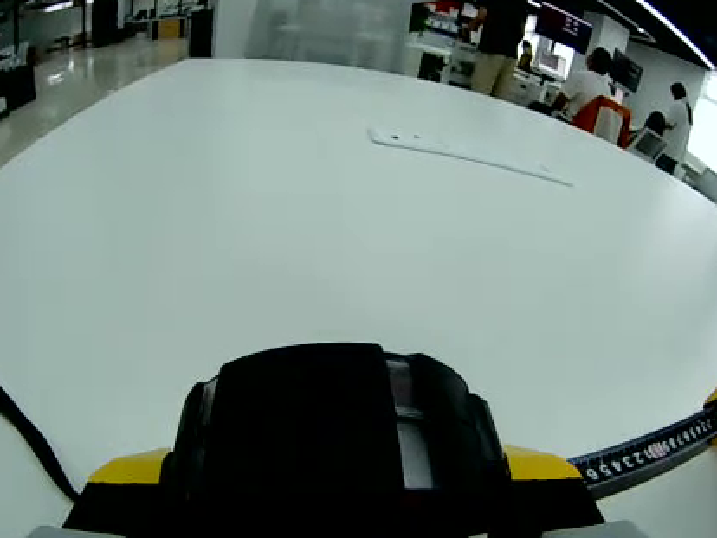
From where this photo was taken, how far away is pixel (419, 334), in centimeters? Estimated at 18.8 cm.
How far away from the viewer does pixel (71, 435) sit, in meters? Depth: 0.113 m.
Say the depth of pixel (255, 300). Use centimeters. That's 19.1 cm.
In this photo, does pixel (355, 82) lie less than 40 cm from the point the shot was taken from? no
